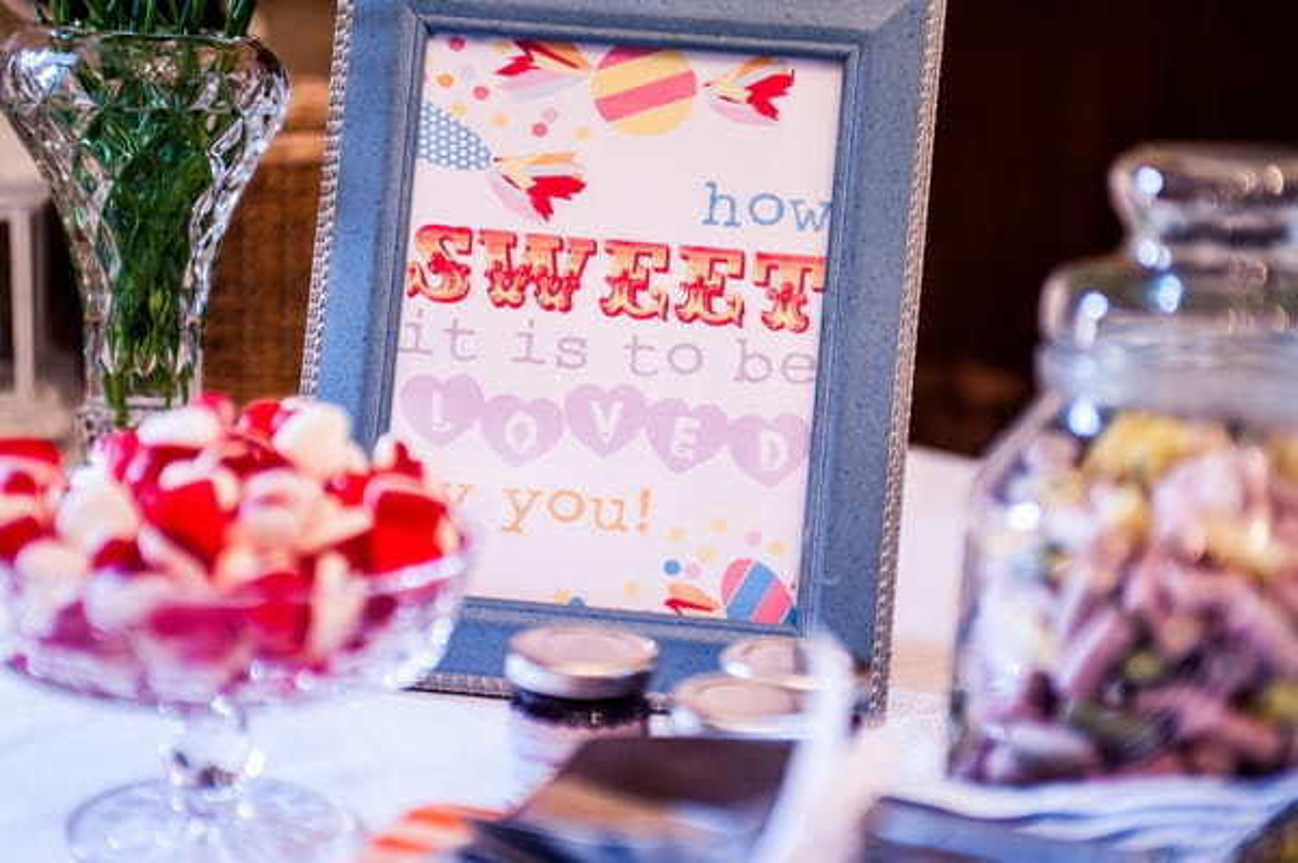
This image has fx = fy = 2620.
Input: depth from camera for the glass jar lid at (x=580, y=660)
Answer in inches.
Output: 29 inches
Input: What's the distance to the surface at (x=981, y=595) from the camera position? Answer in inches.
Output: 28 inches
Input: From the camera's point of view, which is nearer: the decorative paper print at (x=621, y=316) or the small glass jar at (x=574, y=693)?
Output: the small glass jar
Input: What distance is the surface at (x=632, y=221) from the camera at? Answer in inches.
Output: 34 inches
